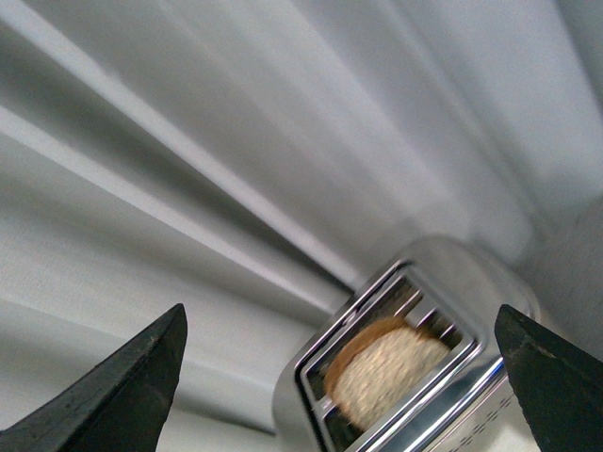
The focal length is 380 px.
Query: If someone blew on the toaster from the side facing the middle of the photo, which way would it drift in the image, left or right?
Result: right
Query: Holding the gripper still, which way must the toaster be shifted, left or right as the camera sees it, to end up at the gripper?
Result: left
